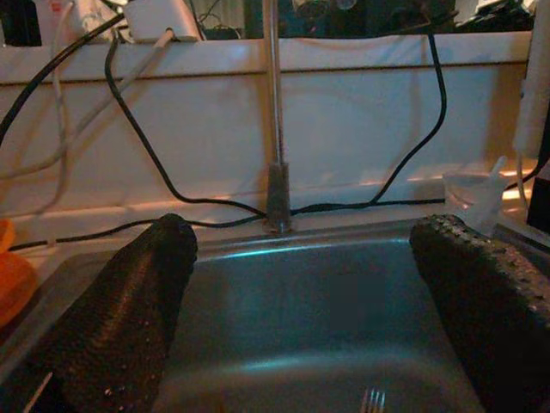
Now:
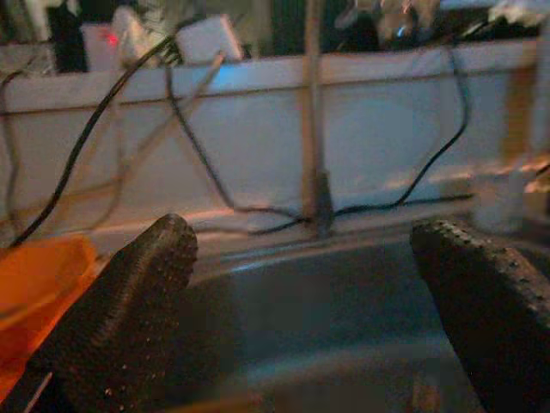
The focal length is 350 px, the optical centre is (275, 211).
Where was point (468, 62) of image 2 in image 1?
[450, 53]
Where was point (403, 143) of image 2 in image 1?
[375, 138]
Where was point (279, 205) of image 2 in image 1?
[235, 199]
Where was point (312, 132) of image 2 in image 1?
[269, 122]
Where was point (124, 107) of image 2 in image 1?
[64, 85]
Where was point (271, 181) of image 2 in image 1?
[227, 172]
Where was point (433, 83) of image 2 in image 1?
[410, 74]
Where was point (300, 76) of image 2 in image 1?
[258, 60]
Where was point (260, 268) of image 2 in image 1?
[203, 265]
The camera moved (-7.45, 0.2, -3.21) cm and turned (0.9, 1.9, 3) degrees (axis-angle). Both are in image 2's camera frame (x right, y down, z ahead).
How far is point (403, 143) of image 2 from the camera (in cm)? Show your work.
Same point in image 1: (375, 138)
Lens distortion: small
With the camera's turn undone = (375, 138) rotated by (-0.9, -1.9, -3) degrees = (359, 140)
Parallax in x = 359 - 403 = -44 px
Pixels from centre = 359 - 275 = 84 px
Depth = (focal length * move right - pixels from centre * move ahead) / parallax = (350 * (-7.45) - 84 * (-3.21)) / (-44) = (-2607.5 - (-269.64)) / (-44) = -2337.86 / (-44) = 53.1 cm
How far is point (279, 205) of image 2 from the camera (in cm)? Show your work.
Same point in image 1: (235, 199)
Lens distortion: small
With the camera's turn undone = (235, 199) rotated by (-0.9, -1.9, -3) degrees = (223, 207)
Parallax in x = 223 - 279 = -56 px
Pixels from centre = 223 - 275 = -52 px
Depth = (focal length * move right - pixels from centre * move ahead) / parallax = (350 * (-7.45) - (-52) * (-3.21)) / (-56) = (-2607.5 - 166.92) / (-56) = -2774.42 / (-56) = 49.5 cm
